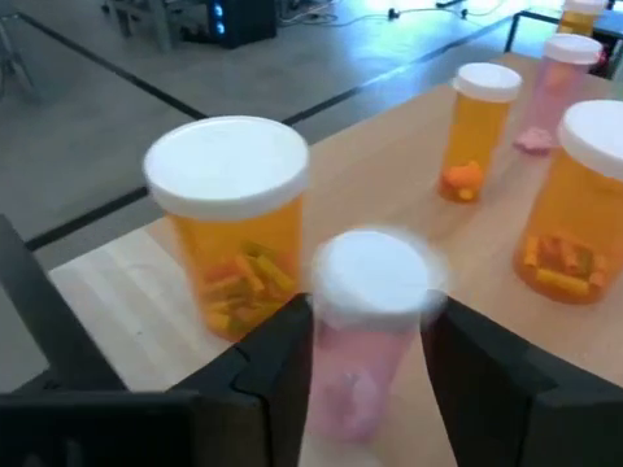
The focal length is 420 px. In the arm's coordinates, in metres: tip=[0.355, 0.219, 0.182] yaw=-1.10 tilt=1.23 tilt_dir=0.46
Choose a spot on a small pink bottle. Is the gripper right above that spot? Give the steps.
Small pink bottle: at (356, 350)
Going straight down, the gripper lands at: (366, 311)
Offset right in the image ≈ -0.003 m
Offset up in the image ≈ -0.015 m
Image right, in the arm's axes = (cos(yaw), sin(yaw)) = (cos(-1.10), sin(-1.10)) = (0.454, -0.891)
Image up, in the arm's axes = (-sin(yaw), cos(yaw)) = (0.891, 0.454)
Move = offset right * image right + offset up * image up = -0.003 * (0.454, -0.891) + (-0.015) * (0.891, 0.454) = (-0.015, -0.004) m
New position = tip + move = (0.355, 0.219) + (-0.015, -0.004) = (0.340, 0.215) m
Distance to move = sqrt((-0.015)^2 + (-0.004)^2) = 0.016 m
Lined up (within 0.02 m)? 0.016 < 0.02, so yes
